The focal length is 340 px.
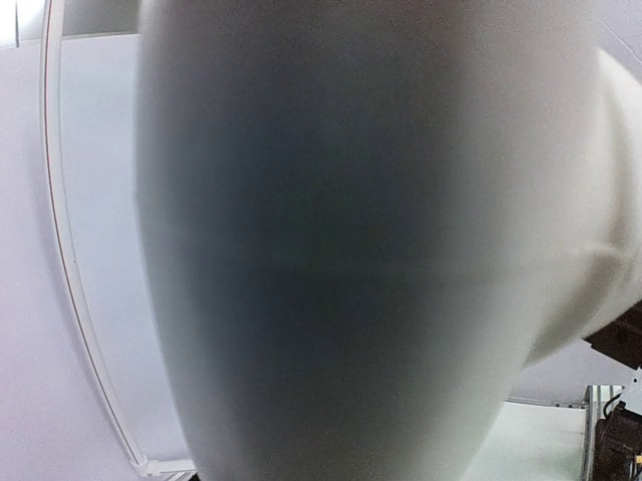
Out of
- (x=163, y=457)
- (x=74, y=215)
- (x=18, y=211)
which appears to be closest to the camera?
(x=18, y=211)

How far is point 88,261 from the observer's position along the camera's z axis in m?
0.52

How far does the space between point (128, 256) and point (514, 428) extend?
0.80m

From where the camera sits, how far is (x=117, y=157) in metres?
0.56

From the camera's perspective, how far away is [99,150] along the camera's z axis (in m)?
0.53

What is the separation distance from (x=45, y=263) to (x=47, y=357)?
0.17 meters

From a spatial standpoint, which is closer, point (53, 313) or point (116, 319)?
point (53, 313)

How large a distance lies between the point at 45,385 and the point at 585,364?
3.316 ft

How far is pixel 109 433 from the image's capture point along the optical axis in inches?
20.18

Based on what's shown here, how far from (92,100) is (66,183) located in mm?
163

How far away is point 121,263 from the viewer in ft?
1.88

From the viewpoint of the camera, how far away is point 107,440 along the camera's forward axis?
1.663 feet

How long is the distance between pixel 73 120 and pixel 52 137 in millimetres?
52

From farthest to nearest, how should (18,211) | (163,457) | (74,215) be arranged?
(163,457) → (74,215) → (18,211)

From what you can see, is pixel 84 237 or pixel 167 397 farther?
pixel 167 397

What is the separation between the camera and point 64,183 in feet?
1.59

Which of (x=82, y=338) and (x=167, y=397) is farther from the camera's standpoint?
(x=167, y=397)

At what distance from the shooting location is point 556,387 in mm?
535

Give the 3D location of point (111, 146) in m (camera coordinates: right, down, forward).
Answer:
(-0.375, -0.164, 0.550)

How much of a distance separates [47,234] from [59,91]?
0.26 m

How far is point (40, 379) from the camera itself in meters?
0.43

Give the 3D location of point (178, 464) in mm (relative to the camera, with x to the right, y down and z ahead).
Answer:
(-291, 499, 585)

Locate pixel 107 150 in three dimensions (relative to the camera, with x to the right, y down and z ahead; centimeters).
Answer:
(-38.0, -15.5, 54.4)
